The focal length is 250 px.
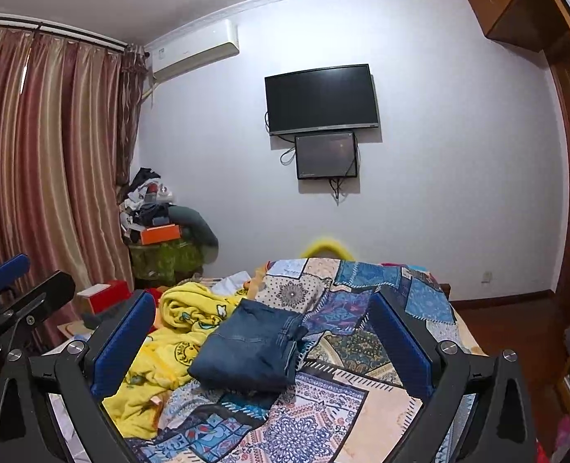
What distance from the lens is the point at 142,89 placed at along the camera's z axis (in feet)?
5.951

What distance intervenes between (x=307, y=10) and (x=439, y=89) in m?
1.101

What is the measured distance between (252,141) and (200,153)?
449 mm

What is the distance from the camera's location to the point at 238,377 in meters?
0.427

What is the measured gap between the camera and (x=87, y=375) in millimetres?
56

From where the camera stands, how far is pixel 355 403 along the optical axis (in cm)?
38.9

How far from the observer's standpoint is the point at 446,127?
1308mm

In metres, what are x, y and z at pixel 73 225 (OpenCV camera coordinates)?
(-1.461, -0.027, 1.312)

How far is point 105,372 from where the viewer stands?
62 millimetres

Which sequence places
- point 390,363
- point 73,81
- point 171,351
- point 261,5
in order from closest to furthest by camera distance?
point 390,363 < point 171,351 < point 73,81 < point 261,5

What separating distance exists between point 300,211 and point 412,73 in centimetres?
125.1

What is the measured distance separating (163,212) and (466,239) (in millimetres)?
2094

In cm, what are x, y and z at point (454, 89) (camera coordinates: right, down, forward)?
(117.3, -91.9, 122.0)

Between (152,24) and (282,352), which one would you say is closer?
(282,352)

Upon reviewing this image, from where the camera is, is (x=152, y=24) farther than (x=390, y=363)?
Yes

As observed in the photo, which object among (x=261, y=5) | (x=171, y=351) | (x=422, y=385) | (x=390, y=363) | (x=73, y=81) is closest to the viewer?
(x=422, y=385)

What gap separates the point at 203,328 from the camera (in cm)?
64.3

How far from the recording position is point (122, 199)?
1812 millimetres

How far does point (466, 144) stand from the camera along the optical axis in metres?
1.291

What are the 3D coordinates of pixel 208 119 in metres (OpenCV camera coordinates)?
(-0.575, -0.858, 1.751)

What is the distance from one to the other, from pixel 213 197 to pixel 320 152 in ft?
2.871

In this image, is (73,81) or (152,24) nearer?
(73,81)

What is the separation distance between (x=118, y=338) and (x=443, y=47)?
81.51 inches
